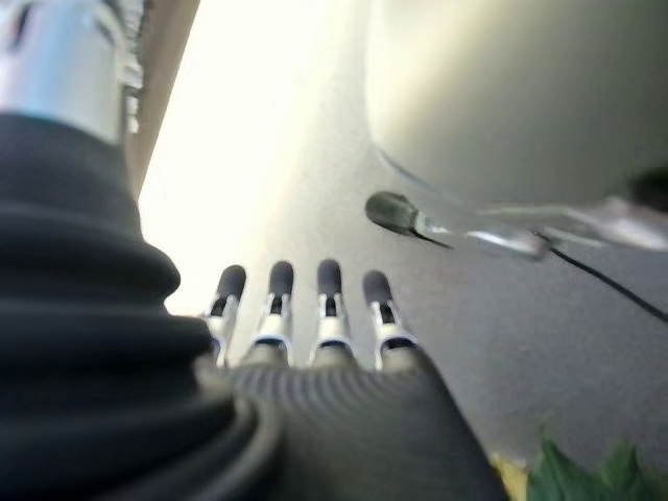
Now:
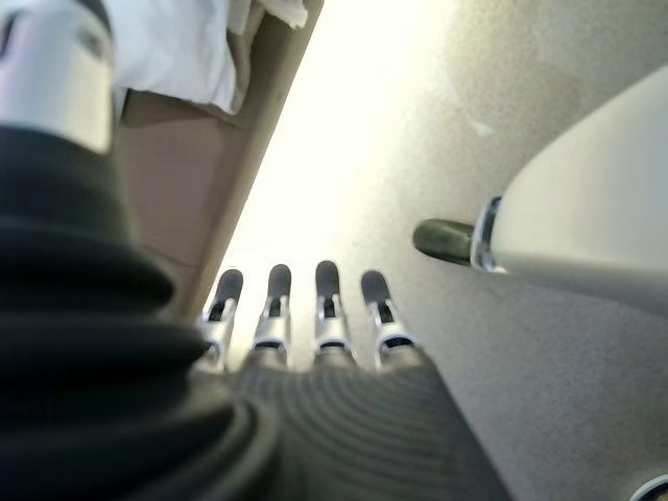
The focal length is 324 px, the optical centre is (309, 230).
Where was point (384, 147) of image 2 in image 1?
[248, 214]
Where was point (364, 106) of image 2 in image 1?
[229, 182]
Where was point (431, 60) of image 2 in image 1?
[275, 147]
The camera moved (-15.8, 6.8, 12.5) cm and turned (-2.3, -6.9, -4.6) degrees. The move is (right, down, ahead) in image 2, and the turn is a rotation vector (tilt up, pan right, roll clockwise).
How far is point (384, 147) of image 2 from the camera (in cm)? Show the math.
In image 1: (248, 214)
Lens distortion: small
Corrected for the turn = (248, 214) rotated by (2.3, 6.9, 4.6) degrees = (290, 198)
Parallax in x = 290 - 384 = -94 px
Pixels from centre = 290 - 309 = -19 px
Depth = (focal length × move right - pixels from centre × move ahead) / parallax = (324 × (-15.8) - (-19) × 12.5) / (-94) = (-5119.2 - (-237.5)) / (-94) = -4881.7 / (-94) = 51.9 cm
